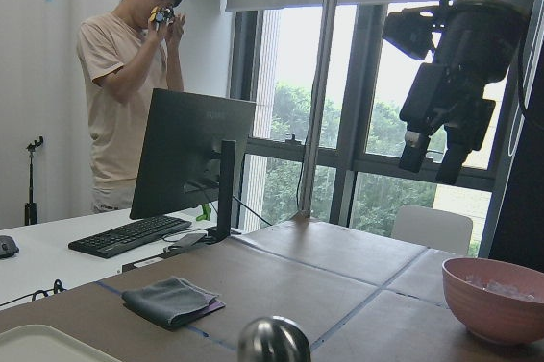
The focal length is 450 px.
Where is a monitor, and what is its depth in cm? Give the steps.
Location: (198, 132)
Edges: (183, 209), (205, 95)
Size in the image = sqrt((205 - 183)^2 + (209 - 95)^2) = 116 px
Actual size ≈ 31.6 cm
Distance from the camera = focal length * actual size / size in the image = 450 * 31.6 / 116 = 122.6 cm
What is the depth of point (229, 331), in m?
0.68
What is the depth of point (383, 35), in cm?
50.4
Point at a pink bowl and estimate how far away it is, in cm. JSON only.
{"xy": [506, 318], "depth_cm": 66.2}
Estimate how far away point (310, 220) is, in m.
1.42
